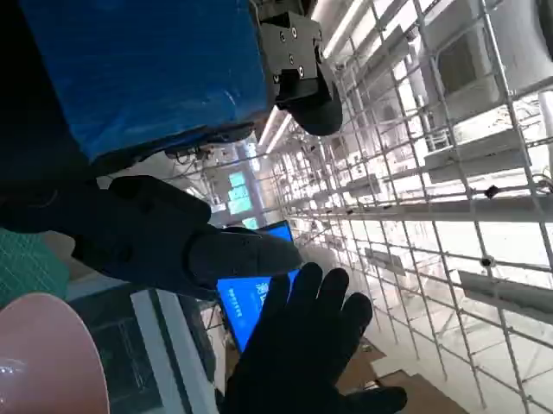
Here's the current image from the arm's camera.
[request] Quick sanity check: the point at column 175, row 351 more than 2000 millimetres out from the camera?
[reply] no
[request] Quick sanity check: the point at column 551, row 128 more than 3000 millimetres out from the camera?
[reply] no
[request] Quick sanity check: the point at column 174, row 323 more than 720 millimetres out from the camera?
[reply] yes
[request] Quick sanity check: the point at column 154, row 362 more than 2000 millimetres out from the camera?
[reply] no
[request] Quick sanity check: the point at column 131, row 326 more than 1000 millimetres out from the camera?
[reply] yes
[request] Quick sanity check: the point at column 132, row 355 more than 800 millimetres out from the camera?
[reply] yes
